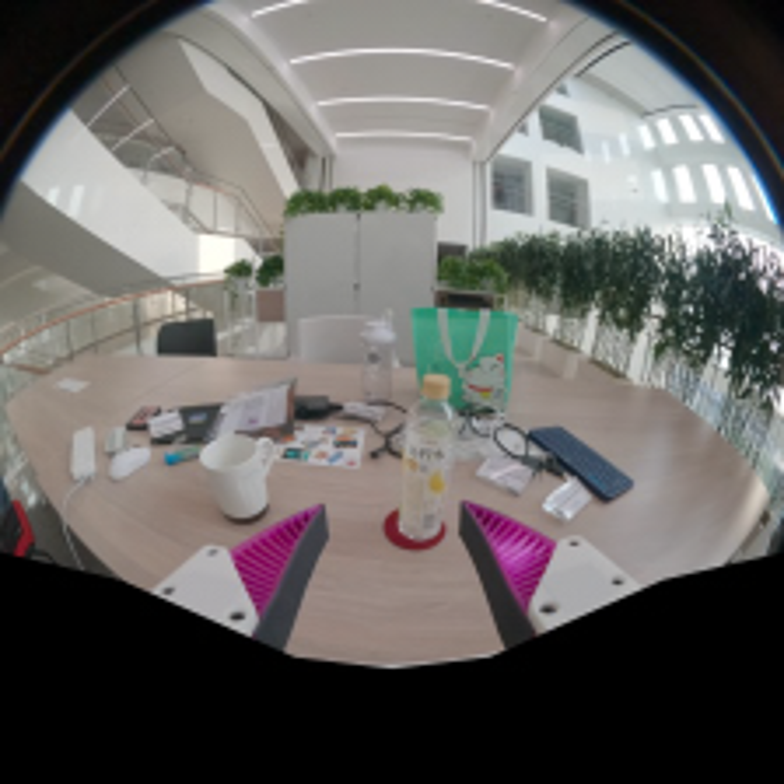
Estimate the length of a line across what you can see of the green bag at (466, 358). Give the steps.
Real size ~ 23.7 cm
Opposite edges: (418, 358), (512, 358)
Apparent size = 512 - 418 = 94 px
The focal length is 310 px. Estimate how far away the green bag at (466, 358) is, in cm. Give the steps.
Depth = focal length * real size / apparent size = 310 * 23.7 / 94 = 78.2 cm
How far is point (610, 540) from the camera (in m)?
0.335
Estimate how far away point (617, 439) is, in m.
0.628
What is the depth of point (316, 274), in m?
2.945
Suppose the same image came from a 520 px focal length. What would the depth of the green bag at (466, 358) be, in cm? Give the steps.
Depth = focal length * real size / apparent size = 520 * 23.7 / 94 = 131.1 cm
